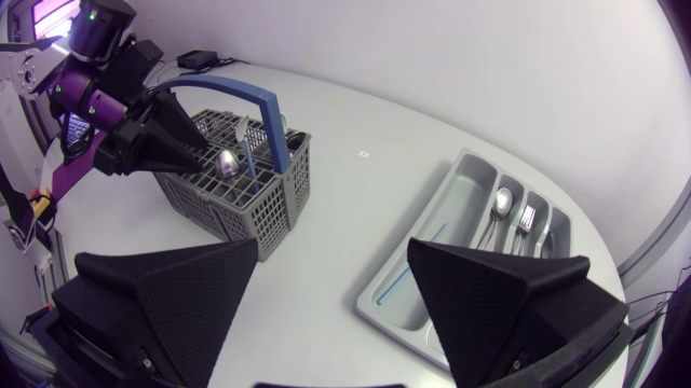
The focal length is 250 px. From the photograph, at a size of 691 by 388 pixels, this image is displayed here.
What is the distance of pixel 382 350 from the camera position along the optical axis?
0.769ft

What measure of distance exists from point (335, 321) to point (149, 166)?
26.6cm

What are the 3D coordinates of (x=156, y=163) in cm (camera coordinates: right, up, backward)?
(-17.1, 1.8, -18.9)

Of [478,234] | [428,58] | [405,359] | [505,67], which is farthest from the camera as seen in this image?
[428,58]

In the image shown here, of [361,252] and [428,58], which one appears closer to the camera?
[361,252]

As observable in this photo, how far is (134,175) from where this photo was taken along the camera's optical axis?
1.374 feet

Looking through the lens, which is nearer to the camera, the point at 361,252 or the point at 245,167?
the point at 245,167

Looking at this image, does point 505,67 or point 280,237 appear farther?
point 505,67

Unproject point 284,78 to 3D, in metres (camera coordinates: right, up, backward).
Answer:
(-0.173, 0.352, -0.769)

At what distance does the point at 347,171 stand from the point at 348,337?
286 millimetres

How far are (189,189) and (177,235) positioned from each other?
5.40 inches

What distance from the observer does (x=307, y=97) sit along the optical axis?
2.170 feet

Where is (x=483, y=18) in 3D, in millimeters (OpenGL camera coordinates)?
(339, 375, -394)

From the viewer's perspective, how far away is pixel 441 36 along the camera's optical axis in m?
0.483

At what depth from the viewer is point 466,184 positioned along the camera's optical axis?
0.434 metres

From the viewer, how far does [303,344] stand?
23.9 cm

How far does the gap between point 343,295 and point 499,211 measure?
311mm

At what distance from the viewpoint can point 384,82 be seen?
2.144ft

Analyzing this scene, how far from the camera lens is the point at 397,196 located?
1.347 ft

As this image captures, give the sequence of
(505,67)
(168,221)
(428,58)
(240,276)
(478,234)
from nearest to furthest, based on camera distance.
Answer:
1. (240,276)
2. (478,234)
3. (168,221)
4. (505,67)
5. (428,58)

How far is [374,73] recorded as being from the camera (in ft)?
2.146

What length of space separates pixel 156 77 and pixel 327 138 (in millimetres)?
1041

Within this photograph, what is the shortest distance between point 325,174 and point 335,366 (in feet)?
1.038
